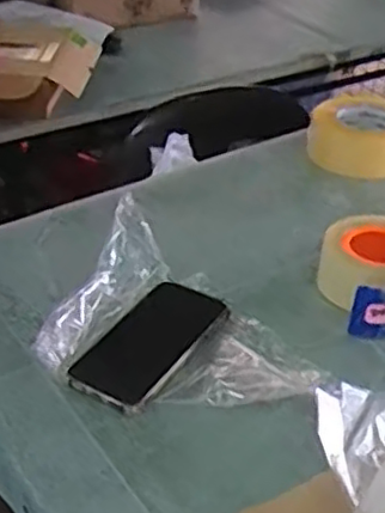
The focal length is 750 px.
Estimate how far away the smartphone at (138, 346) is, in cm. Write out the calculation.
Edge pixels: (95, 395), (205, 293)
True size parallel to the image plane ≈ 13.8 cm
Apparent size = √((205 - 95)² + (395 - 293)²) = 150 px
Depth = focal length × true size / apparent size = 750 × 13.8 / 150 = 69.0 cm
